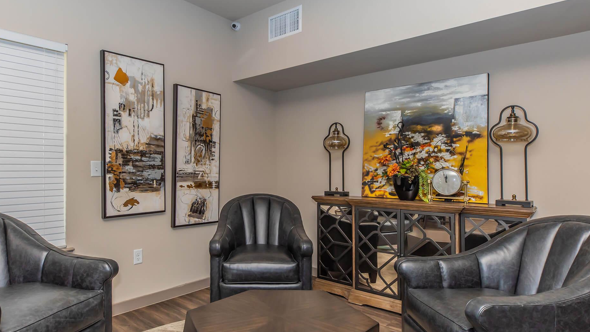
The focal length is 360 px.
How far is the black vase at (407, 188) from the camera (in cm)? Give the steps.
Endpoints: (393, 187), (419, 187)
Physical size ≈ 21.0 cm
Apparent size = 419 − 393 = 26 px
Depth = focal length × physical size ÷ apparent size = 360 × 21.0 ÷ 26 = 290.8 cm
